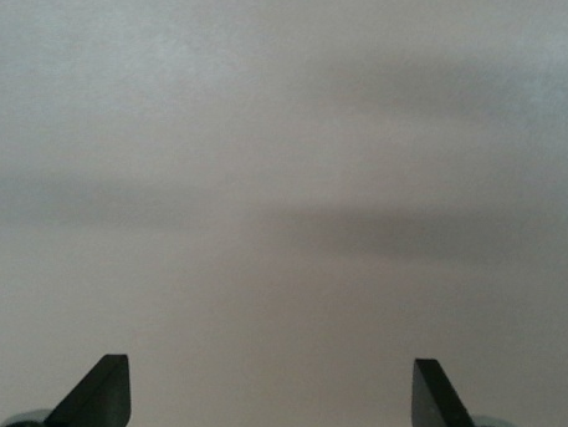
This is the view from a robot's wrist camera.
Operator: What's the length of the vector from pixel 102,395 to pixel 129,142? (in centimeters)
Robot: 21.3 centimeters
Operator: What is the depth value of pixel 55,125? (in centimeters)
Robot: 31.4 centimeters
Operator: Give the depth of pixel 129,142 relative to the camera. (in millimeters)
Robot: 316 millimeters
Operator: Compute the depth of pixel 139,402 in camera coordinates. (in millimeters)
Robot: 372 millimeters
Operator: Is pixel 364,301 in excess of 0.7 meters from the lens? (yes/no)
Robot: no
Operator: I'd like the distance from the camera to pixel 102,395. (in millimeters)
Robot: 132 millimeters
